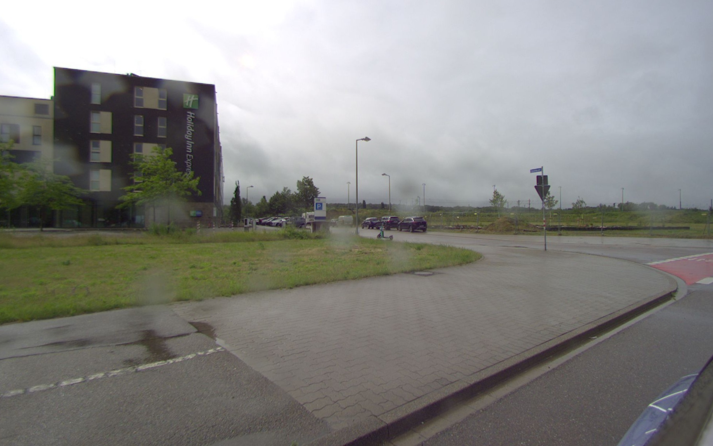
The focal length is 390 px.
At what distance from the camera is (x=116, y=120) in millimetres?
41149

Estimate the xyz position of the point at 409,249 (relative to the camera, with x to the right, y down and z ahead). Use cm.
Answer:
(233, 113, 1705)

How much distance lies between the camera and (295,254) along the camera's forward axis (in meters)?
14.6

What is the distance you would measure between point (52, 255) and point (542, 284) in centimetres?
1516

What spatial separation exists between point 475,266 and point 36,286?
10073 mm

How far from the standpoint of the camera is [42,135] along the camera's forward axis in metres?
47.0

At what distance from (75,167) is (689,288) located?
4881cm

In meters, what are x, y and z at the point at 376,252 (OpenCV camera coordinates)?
(0.83, 1.15, 15.90)

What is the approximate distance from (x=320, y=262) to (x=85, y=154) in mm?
40384

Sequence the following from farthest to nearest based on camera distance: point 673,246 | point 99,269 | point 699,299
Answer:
point 673,246 > point 99,269 > point 699,299

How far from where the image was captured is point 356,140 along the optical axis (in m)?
29.0

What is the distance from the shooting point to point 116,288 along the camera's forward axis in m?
7.35

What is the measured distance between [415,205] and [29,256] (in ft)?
197

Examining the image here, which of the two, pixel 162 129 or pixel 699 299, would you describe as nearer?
pixel 699 299

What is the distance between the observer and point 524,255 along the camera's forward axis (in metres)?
14.5

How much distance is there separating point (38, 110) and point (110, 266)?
53.9 metres

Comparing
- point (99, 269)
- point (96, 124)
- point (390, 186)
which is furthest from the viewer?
point (390, 186)

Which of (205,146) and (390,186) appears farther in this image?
(390,186)

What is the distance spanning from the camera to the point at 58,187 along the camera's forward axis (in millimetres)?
33728

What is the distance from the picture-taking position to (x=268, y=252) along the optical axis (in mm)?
15231

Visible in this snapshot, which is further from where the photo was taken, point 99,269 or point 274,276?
point 99,269

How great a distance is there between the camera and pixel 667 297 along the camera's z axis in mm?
7305

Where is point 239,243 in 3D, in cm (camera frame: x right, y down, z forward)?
(-620, 102, 2032)
